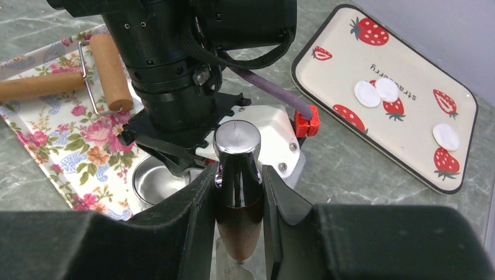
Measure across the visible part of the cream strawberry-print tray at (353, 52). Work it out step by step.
Actual size ≈ 36.0 cm
Edges: (313, 37), (468, 153)
Apparent size = √((468 - 313)² + (153 - 37)²) = 194 px
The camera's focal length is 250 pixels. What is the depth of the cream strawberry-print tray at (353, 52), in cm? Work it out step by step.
Depth = focal length × actual size / apparent size = 250 × 36.0 / 194 = 46.4 cm
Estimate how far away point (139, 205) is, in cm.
29.9
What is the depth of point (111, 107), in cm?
31.2
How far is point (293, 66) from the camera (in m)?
0.420
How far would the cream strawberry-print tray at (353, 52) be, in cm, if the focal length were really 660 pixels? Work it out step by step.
Depth = focal length × actual size / apparent size = 660 × 36.0 / 194 = 122.5 cm
